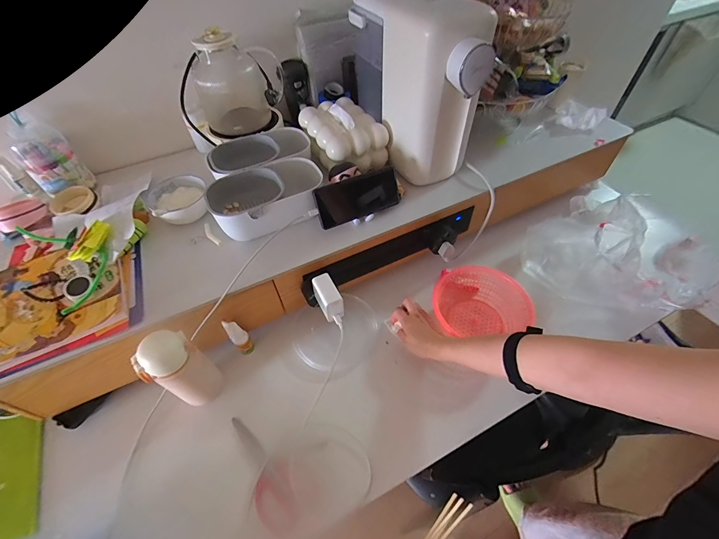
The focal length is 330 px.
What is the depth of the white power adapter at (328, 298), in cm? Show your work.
Endpoints: (317, 275), (341, 321)
Real size ≈ 8.9 cm
Apparent size = sqrt((341 - 317)^2 + (321 - 275)^2) = 52 px
Distance from the camera = focal length * real size / apparent size = 330 * 8.9 / 52 = 56.5 cm
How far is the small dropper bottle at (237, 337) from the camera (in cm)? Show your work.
Endpoints: (223, 320), (252, 351)
Real size ≈ 8.1 cm
Apparent size = sqrt((252 - 223)^2 + (351 - 320)^2) = 42 px
Distance from the camera = focal length * real size / apparent size = 330 * 8.1 / 42 = 63.6 cm
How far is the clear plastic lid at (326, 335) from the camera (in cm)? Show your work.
Endpoints: (293, 332), (378, 332)
Real size ≈ 17.4 cm
Apparent size = 378 - 293 = 85 px
Distance from the camera = focal length * real size / apparent size = 330 * 17.4 / 85 = 67.6 cm
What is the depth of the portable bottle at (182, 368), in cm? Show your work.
Endpoints: (144, 337), (209, 402)
Real size ≈ 15.0 cm
Apparent size = sqrt((209 - 144)^2 + (402 - 337)^2) = 92 px
Distance from the camera = focal length * real size / apparent size = 330 * 15.0 / 92 = 53.8 cm
